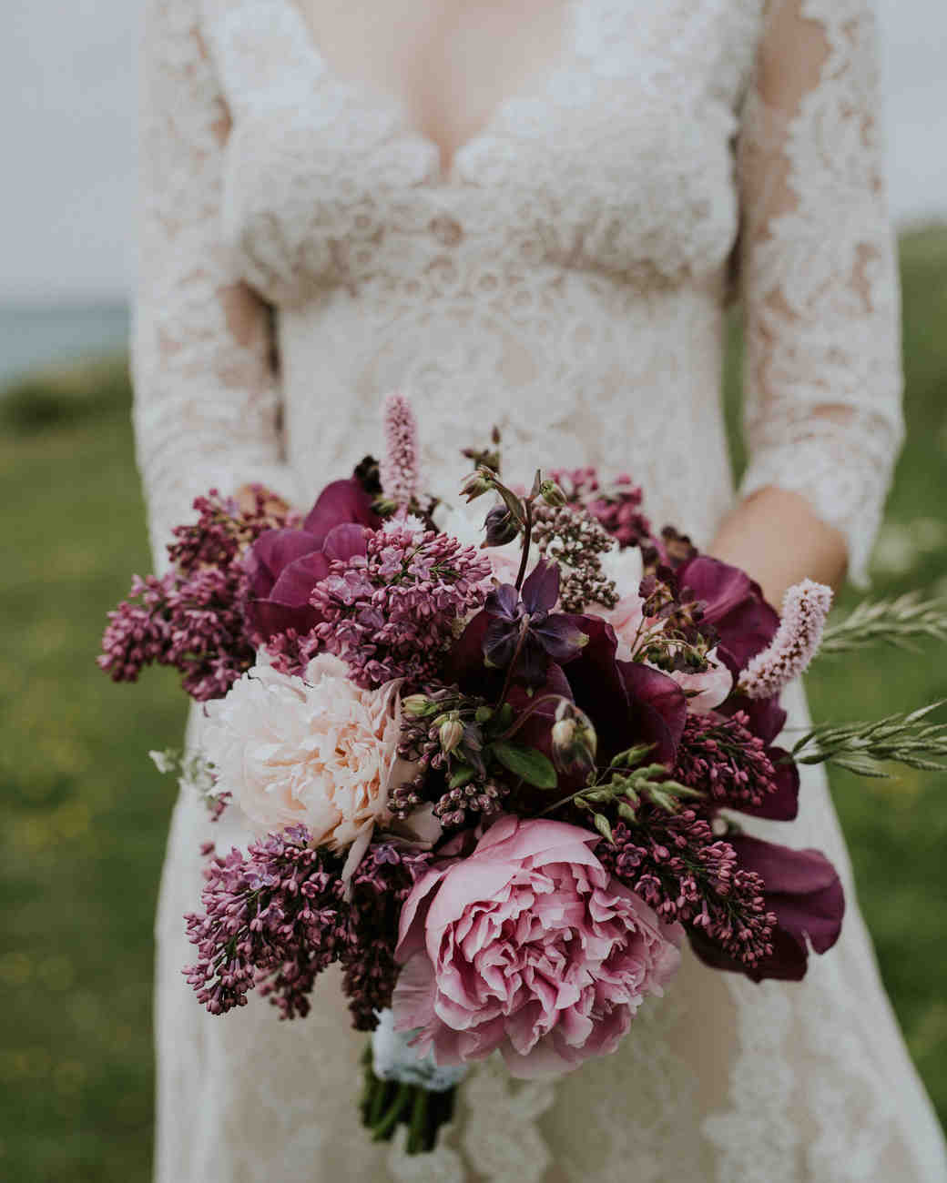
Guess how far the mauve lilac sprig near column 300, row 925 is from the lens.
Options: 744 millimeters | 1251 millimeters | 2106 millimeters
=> 744 millimeters
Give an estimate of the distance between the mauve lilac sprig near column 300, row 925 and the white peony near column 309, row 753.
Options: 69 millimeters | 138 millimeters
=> 69 millimeters
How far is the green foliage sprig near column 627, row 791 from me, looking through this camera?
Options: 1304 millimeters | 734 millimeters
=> 734 millimeters
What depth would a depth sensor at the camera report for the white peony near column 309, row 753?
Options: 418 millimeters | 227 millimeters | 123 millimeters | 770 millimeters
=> 770 millimeters
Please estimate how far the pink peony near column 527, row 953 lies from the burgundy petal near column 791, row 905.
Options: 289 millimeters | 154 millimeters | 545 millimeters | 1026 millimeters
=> 154 millimeters
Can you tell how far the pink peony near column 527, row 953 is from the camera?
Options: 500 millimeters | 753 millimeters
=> 753 millimeters
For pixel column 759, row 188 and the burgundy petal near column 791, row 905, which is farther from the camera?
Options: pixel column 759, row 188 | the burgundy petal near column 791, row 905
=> pixel column 759, row 188
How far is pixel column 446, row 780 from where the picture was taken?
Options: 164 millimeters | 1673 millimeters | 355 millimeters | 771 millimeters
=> 771 millimeters
